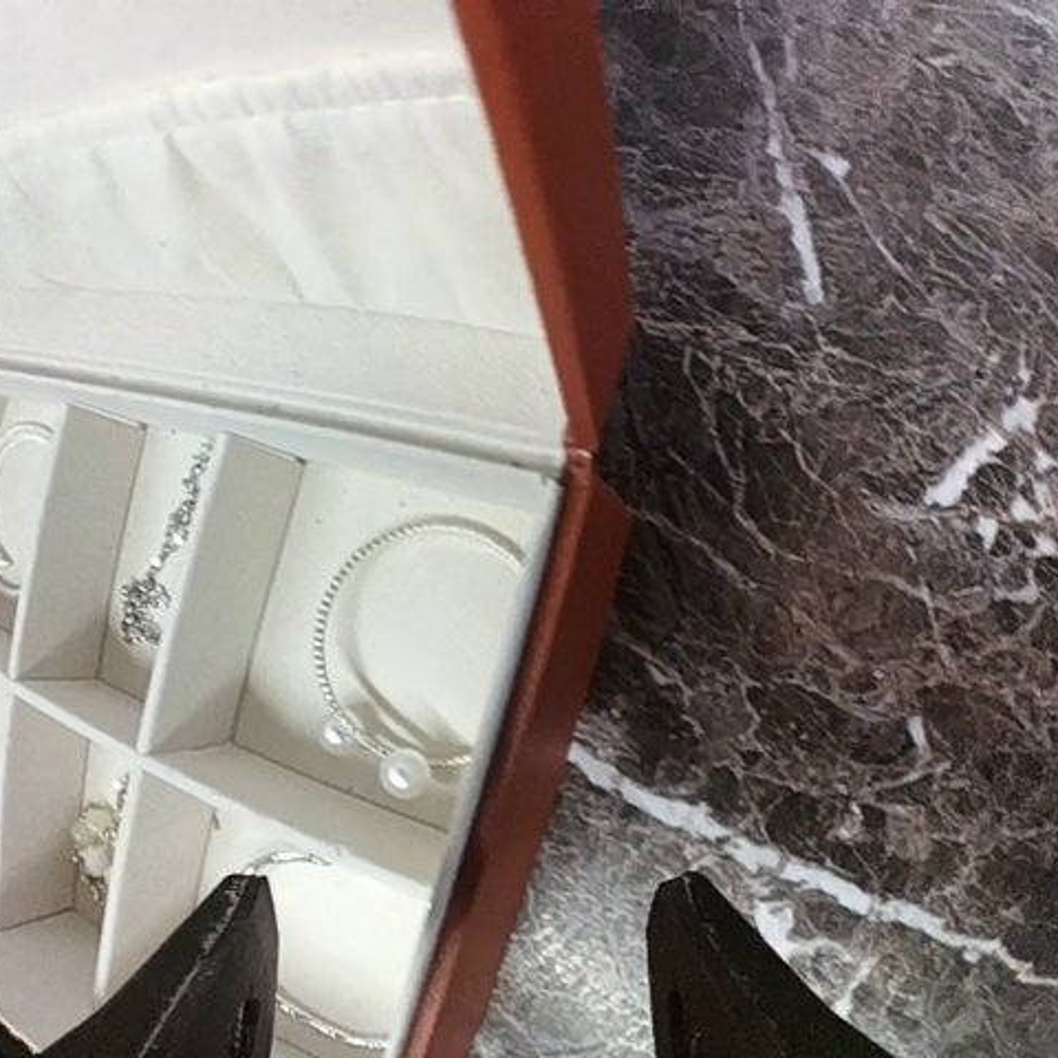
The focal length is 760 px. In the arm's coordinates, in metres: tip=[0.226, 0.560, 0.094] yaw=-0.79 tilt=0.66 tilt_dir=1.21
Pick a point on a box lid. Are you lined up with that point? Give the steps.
Box lid: at (247, 203)
Spot straight below the gripper: (520, 852)
Offset right in the picture ≈ -0.031 m
Offset up in the picture ≈ 0.104 m
Picture right, in the arm's axes = (cos(yaw), sin(yaw)) = (cos(-0.79), sin(-0.79)) = (0.704, -0.710)
Picture up, in the arm's axes = (-sin(yaw), cos(yaw)) = (0.710, 0.704)
Move = offset right × picture right + offset up × picture up = -0.031 × (0.704, -0.710) + 0.104 × (0.710, 0.704) = (0.052, 0.095) m
Goal = tip + move = (0.226, 0.560) + (0.052, 0.095) = (0.278, 0.655) m
Length of the move = √(0.052² + 0.095²) = 0.108 m
Lined up (within 0.02 m)? 0.108 ≥ 0.02, so no
